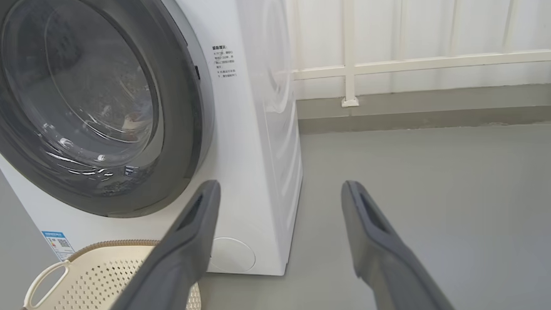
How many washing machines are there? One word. One
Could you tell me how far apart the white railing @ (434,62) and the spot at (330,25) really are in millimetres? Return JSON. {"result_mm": 401}
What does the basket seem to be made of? Plastic
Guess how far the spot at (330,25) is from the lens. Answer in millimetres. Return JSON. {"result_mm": 1140}
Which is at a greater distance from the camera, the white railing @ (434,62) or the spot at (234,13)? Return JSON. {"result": "white railing @ (434,62)"}
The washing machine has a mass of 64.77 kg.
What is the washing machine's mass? The washing machine's mass is 64.77 kg.
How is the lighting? Bright and even
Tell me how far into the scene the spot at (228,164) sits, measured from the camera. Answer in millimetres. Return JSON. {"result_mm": 506}
